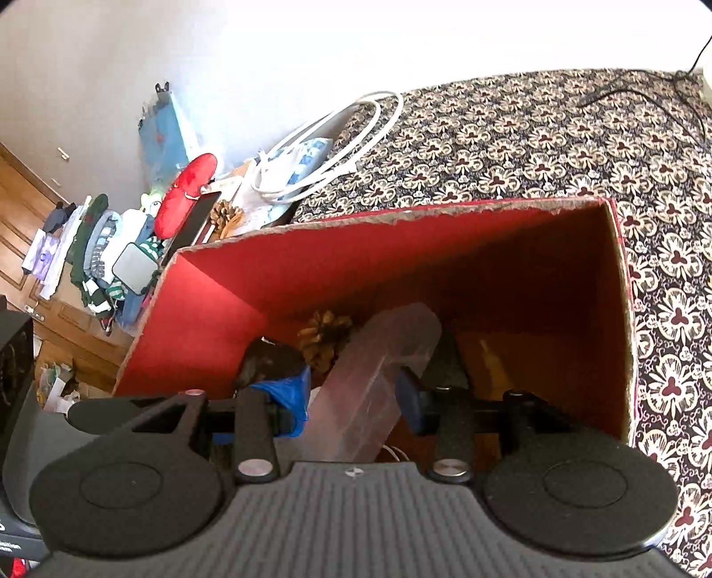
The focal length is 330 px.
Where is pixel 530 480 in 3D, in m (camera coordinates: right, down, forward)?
(0.032, 0.035, 0.048)

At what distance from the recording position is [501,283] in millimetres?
160

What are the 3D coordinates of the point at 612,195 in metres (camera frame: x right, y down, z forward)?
(0.219, -0.081, 0.214)

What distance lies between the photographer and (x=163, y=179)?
71.9cm

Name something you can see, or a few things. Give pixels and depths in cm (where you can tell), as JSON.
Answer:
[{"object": "box", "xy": [401, 262], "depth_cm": 17.2}, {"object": "white cable coil", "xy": [329, 147]}, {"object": "patterned bedspread", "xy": [534, 134], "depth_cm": 29.0}]

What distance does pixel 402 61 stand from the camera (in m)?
0.421

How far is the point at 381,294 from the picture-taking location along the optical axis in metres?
0.208

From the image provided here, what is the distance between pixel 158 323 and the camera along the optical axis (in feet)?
0.749

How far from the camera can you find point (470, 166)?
12.28 inches

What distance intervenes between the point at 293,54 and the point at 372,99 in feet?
0.546

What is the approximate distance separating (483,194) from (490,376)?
17.6 cm

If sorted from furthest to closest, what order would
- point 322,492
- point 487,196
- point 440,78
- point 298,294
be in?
point 440,78 → point 487,196 → point 298,294 → point 322,492

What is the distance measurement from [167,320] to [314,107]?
19.22 inches

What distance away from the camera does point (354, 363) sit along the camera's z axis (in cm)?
21.9

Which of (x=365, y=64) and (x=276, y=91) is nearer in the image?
(x=365, y=64)

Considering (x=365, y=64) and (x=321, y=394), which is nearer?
(x=321, y=394)

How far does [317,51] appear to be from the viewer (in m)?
0.444

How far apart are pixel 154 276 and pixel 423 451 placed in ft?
1.647
